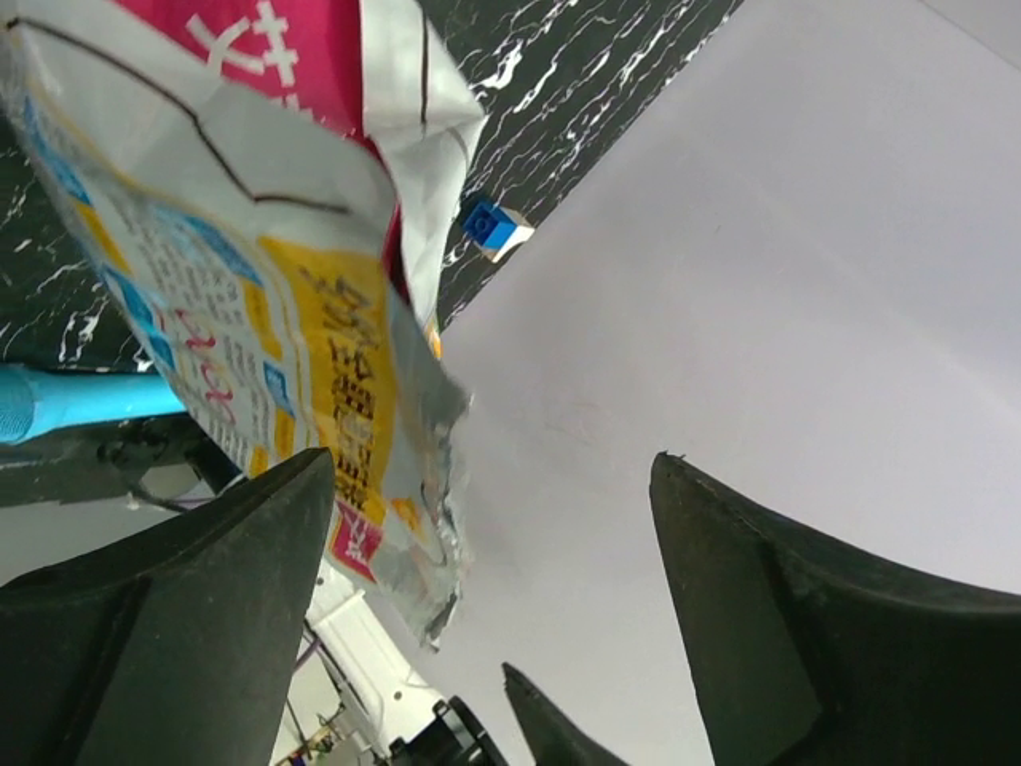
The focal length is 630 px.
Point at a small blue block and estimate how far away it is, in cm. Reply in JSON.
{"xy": [490, 227], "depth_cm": 62.1}
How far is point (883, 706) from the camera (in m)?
0.06
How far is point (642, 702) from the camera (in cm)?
72.3
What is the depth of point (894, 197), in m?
0.65
